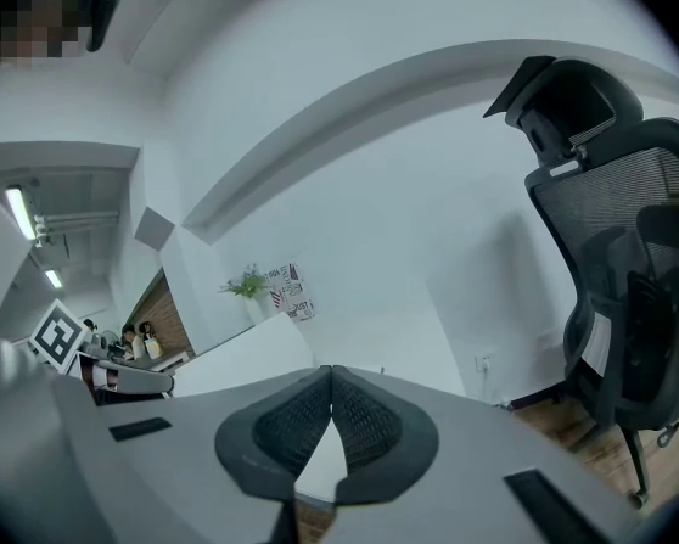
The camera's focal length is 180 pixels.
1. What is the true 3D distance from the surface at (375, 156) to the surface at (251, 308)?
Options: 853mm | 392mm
853mm
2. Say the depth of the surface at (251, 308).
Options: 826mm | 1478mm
826mm
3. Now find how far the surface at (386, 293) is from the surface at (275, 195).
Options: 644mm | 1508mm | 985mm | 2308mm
644mm
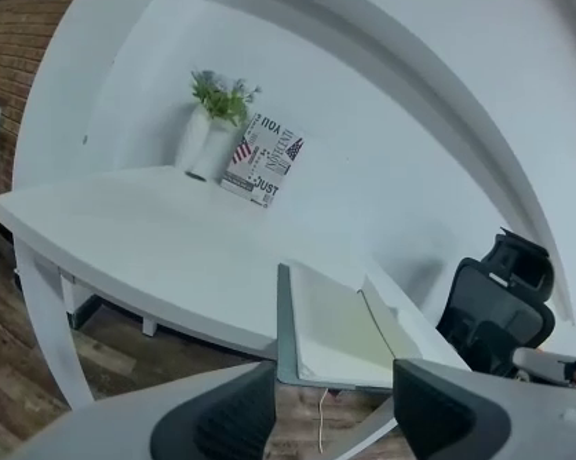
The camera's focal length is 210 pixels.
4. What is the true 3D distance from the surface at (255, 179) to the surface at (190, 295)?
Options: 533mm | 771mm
533mm
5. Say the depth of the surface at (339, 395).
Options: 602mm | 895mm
895mm
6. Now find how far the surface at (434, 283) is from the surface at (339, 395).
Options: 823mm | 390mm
823mm
